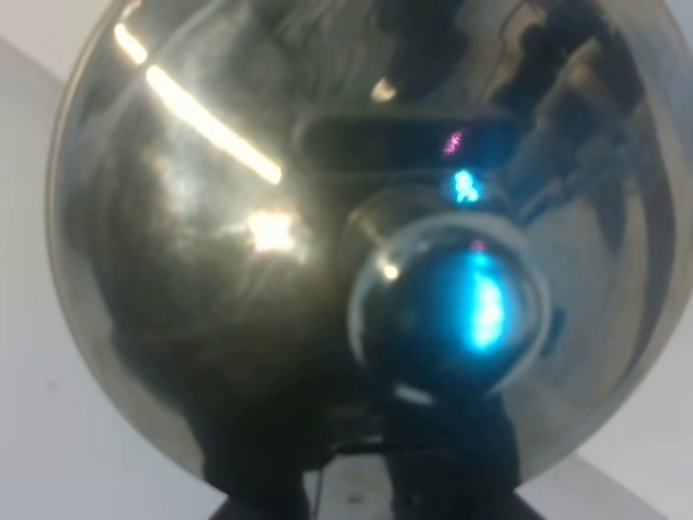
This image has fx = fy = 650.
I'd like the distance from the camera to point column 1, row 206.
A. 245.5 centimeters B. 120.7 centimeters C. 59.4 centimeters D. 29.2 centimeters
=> D
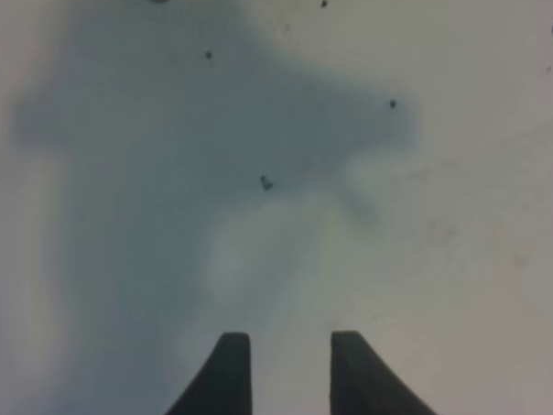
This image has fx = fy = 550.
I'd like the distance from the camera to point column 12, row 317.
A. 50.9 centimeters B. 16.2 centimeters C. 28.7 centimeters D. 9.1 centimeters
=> C
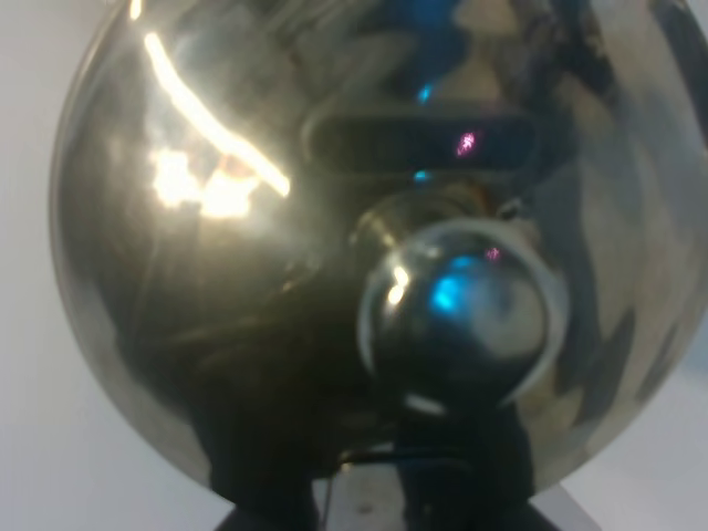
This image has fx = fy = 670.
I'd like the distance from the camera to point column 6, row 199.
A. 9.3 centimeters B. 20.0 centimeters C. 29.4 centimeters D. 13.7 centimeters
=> C
